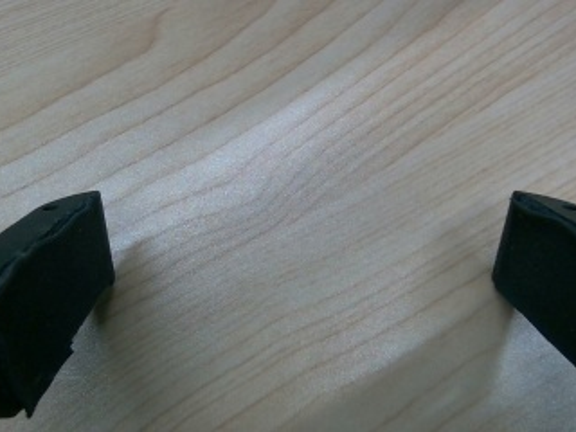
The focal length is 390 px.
Could you estimate how far the point at (409, 117) is from the camera, in centimetres? Use a full sentence.
Answer:
In this image, the depth of the point at (409, 117) is roughly 11.4 centimeters.
Taking depth into account, what's the distance between the point at (184, 98) and the point at (186, 396), in centimetres? Use a full sentence.
Answer:
The Euclidean distance from the point at (184, 98) to the point at (186, 396) measures 7.9 centimeters.
Tell me how far into the scene the point at (184, 98) sits, measured from the camera. Measure in centimetres. Use a full sentence.
Answer:
In this image, the depth of the point at (184, 98) is roughly 11.2 centimeters.
Distance from camera to the point at (249, 80): does it exceed 20 centimeters?
Answer:
no
Distance, the point at (409, 117) to the point at (260, 350), in centimetres? Use a full sentence.
Answer:
The vector from the point at (409, 117) to the point at (260, 350) has a length of 7.7 centimeters.
Can you tell how far the point at (377, 236) is from the camera, in centimetres? Use a full sentence.
Answer:
Looking through the camera, the point at (377, 236) is about 10.0 centimeters away.
What is the Euclidean distance between the point at (249, 80) and the point at (454, 305), in centimetres? Use a full sentence.
Answer:
distance from the point at (249, 80) to the point at (454, 305) is roughly 8.3 centimeters
